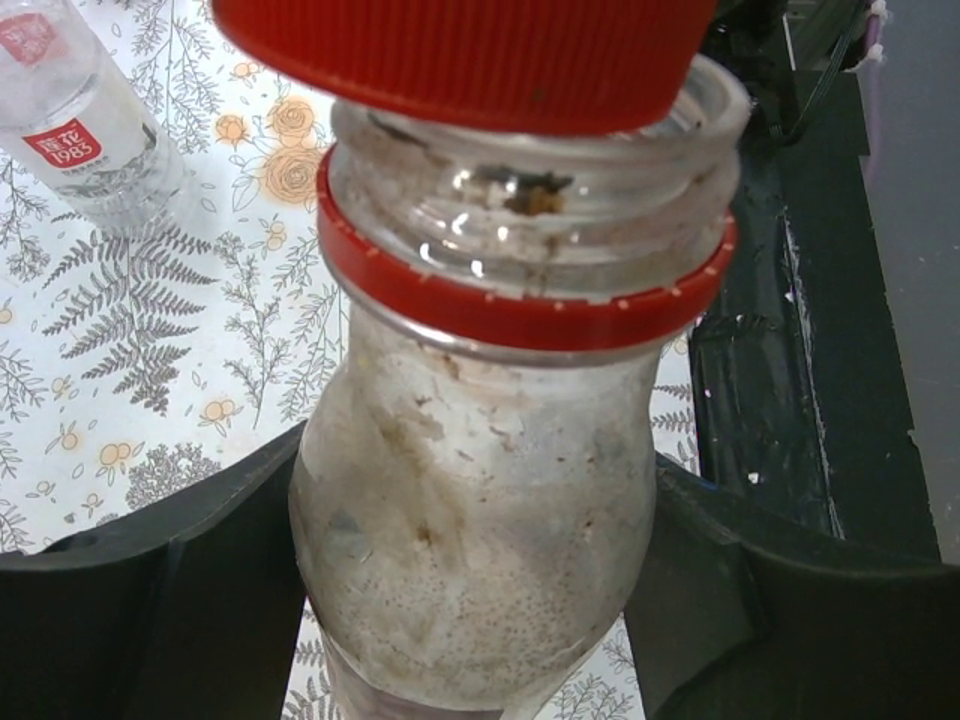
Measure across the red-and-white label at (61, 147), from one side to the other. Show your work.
True span ~ 2.3 cm
Opposite edges: (40, 155), (92, 136)
Span in pixels = sqrt((92 - 40)**2 + (155 - 136)**2) = 55 px
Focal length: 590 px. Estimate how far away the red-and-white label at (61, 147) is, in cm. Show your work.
Depth = focal length * true span / span in pixels = 590 * 2.3 / 55 = 24.7 cm
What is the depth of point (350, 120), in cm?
6.1
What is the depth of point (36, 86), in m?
0.228
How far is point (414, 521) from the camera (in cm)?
7.7
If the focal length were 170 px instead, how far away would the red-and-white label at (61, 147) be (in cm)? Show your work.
Depth = focal length * true span / span in pixels = 170 * 2.3 / 55 = 7.1 cm
